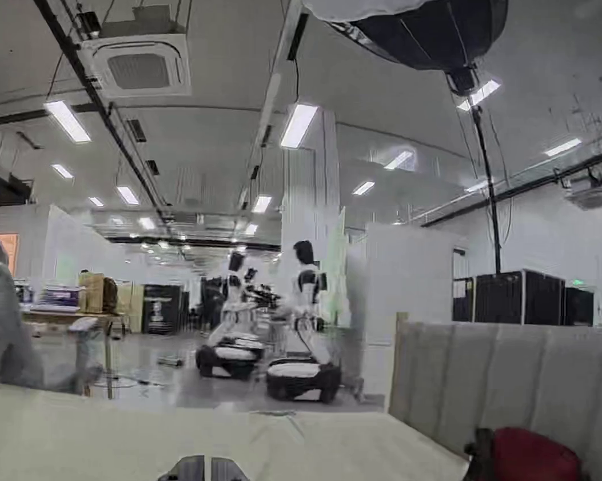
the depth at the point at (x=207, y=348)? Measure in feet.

11.4 feet

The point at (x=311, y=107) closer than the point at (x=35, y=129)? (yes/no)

yes

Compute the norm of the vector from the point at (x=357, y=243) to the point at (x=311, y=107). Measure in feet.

6.0 feet

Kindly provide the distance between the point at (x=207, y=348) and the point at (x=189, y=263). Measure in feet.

12.4 feet

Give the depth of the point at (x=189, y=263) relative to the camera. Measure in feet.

22.6 feet

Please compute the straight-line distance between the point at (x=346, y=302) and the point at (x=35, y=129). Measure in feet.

22.3 feet

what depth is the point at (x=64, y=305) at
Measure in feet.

5.6 feet

